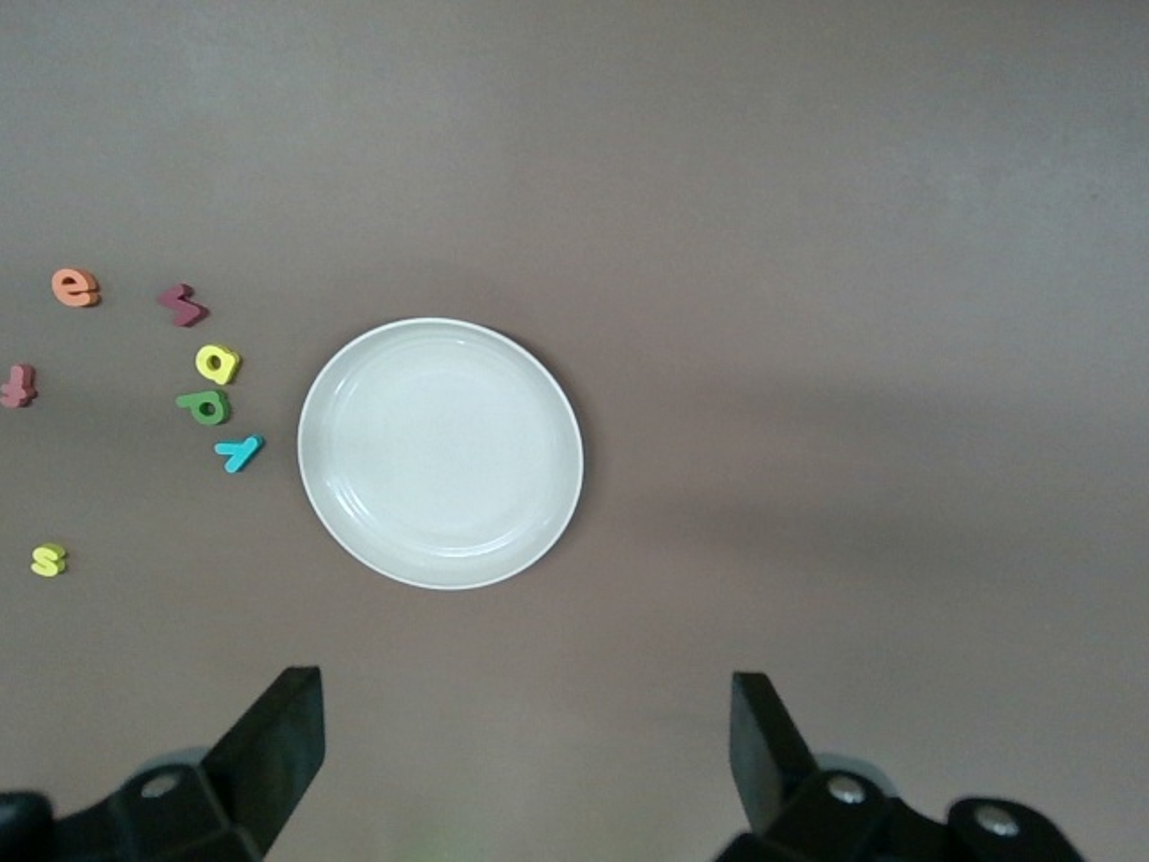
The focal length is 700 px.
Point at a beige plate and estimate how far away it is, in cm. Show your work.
Location: (438, 453)
Edge pixels: (339, 351), (543, 556)
Size in the image = √((543 - 339)² + (556 - 351)²) = 289 px
True size ≈ 20.4 cm
Depth = focal length × true size / size in the image = 700 × 20.4 / 289 = 49.4 cm
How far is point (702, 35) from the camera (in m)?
0.424
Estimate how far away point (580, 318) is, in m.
0.476
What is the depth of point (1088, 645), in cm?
53.8
